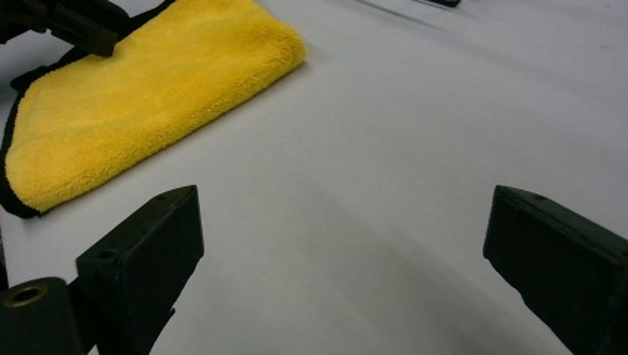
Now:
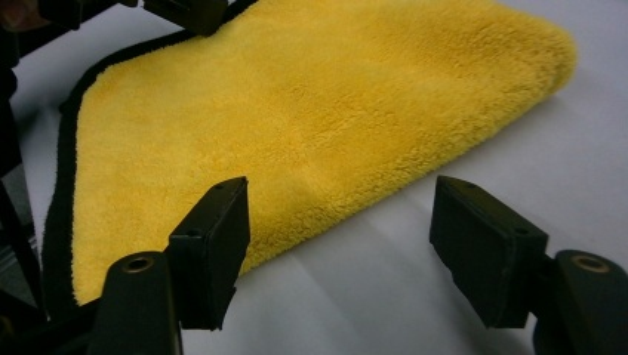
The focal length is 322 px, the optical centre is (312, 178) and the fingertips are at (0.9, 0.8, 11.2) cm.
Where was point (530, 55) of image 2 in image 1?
[277, 42]
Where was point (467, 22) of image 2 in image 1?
[249, 26]
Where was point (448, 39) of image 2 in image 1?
[242, 36]
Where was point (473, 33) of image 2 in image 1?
[251, 31]
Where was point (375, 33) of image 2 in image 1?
[207, 37]
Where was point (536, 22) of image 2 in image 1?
[277, 24]
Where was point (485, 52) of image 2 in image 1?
[258, 42]
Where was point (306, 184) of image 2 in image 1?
[158, 122]
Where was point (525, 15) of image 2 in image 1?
[273, 21]
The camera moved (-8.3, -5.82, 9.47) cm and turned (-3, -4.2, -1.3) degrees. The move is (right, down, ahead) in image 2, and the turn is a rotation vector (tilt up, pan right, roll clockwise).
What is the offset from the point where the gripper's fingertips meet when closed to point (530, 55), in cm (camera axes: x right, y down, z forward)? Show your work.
Match in image 1: (277, 42)
Lens distortion: small
Corrected for the turn = (277, 42) rotated by (3, 4.2, 1.3) degrees = (304, 22)
Shift in x = 304 - 530 = -226 px
Pixels from centre = 304 - 312 = -8 px
Depth = (focal length * move right - pixels from centre * move ahead) / shift = (322 * (-8.3) - (-8) * 9.47) / (-226) = (-2672.6 - (-75.76)) / (-226) = -2596.84 / (-226) = 11.5 cm
Right of the camera = (x - centre x) * depth / focal length = (530 - 312) * 11.5 / 322 = 7.8 cm
Down from the camera = (y - centre y) * depth / focal length = (55 - 178) * 11.5 / 322 = -4.4 cm
From the fingertips = (right, down, depth) - fingertips = (7.8, -4.4, 11.5) - (0.9, 0.8, 11.2) = (6.9, -5.2, 0.3) cm
Between the fingers? no
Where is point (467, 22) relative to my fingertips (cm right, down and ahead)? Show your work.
Match in image 1: (249, 26)
Lens distortion: small
Corrected for the turn = (249, 26) rotated by (3, 4.2, 1.3) degrees = (276, 6)
Shift in x = 276 - 467 = -191 px
Pixels from centre = 276 - 312 = -36 px
Depth = (focal length * move right - pixels from centre * move ahead) / shift = (322 * (-8.3) - (-36) * 9.47) / (-191) = (-2672.6 - (-340.92)) / (-191) = -2331.68 / (-191) = 12.2 cm
Right of the camera = (x - centre x) * depth / focal length = (467 - 312) * 12.2 / 322 = 5.9 cm
Down from the camera = (y - centre y) * depth / focal length = (22 - 178) * 12.2 / 322 = -5.9 cm
From the fingertips = (right, down, depth) - fingertips = (5.9, -5.9, 12.2) - (0.9, 0.8, 11.2) = (5.0, -6.7, 1.0) cm
Between the fingers? no
